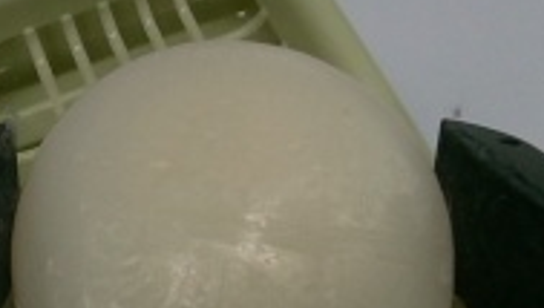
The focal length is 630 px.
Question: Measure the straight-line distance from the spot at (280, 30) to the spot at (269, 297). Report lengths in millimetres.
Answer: Close to 78 millimetres.

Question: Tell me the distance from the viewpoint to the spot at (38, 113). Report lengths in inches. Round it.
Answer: Its depth is about 5 inches.

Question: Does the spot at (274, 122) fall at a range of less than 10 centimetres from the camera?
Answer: yes

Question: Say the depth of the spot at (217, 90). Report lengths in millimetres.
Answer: 85 millimetres or so.

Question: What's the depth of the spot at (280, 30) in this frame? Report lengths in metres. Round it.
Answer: Roughly 0.14 metres from the viewpoint.

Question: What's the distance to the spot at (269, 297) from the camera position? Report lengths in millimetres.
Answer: About 74 millimetres.

